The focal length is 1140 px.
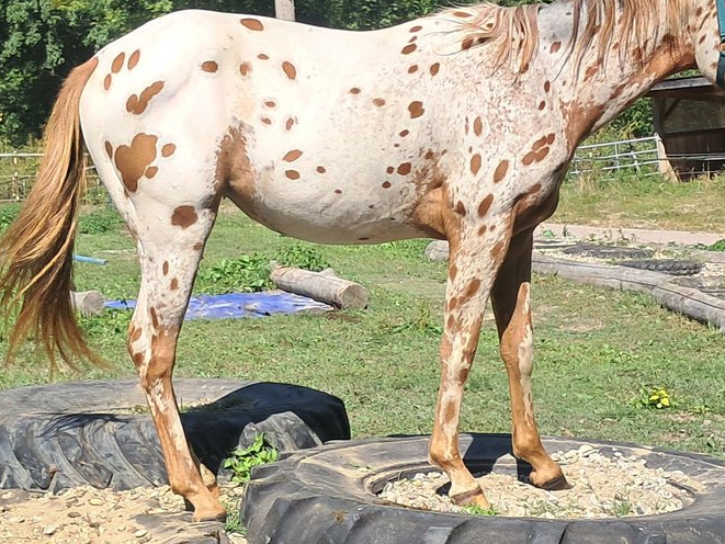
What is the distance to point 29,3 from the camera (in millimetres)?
36389

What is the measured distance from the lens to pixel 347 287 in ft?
36.8

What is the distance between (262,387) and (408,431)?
1.25 m

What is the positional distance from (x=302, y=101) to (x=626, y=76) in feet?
3.99

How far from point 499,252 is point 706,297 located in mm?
7204

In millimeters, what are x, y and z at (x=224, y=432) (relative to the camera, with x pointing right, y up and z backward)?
(-602, -701, -5007)

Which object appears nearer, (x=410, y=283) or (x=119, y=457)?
(x=119, y=457)

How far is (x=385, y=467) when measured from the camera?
4460 millimetres

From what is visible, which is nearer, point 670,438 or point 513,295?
point 513,295

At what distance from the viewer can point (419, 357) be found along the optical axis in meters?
9.03

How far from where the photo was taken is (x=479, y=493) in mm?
4194

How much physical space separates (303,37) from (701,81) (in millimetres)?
18957

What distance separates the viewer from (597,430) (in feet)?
22.0

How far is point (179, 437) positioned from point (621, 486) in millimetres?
1767

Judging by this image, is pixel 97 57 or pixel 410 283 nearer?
pixel 97 57

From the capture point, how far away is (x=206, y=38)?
4234 millimetres

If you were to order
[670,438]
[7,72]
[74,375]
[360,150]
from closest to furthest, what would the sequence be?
[360,150] < [670,438] < [74,375] < [7,72]

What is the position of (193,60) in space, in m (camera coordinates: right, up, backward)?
(-0.62, 0.77, -4.19)

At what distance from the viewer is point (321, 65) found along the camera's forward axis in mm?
4294

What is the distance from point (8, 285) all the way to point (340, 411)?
64.1 inches

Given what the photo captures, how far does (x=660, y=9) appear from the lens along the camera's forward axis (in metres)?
4.22

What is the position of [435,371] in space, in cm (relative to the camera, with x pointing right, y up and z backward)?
(55, -74, -848)

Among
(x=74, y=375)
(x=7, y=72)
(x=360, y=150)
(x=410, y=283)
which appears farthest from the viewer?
(x=7, y=72)
